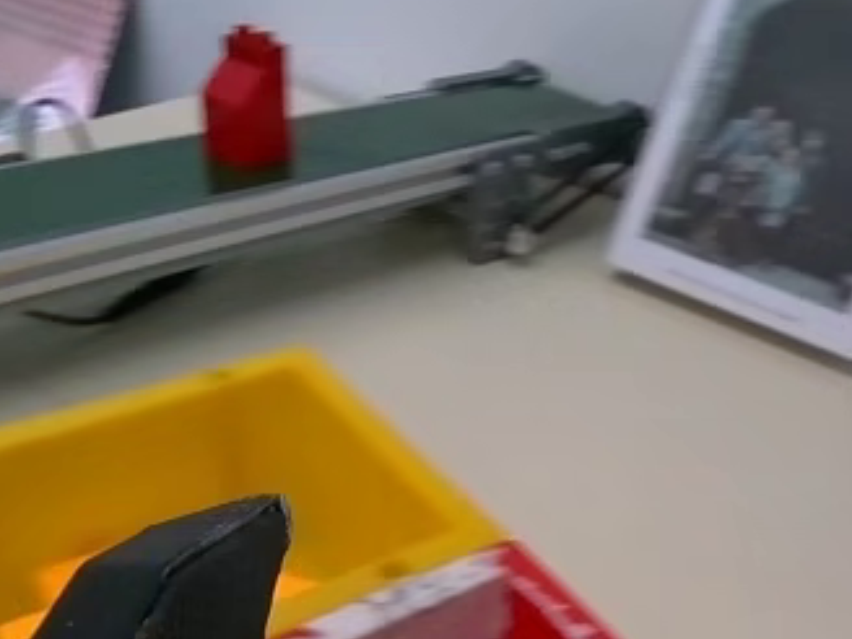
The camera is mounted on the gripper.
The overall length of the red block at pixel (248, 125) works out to sixty-seven millimetres.
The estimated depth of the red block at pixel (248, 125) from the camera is five hundred seven millimetres.
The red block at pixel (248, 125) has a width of forty millimetres.
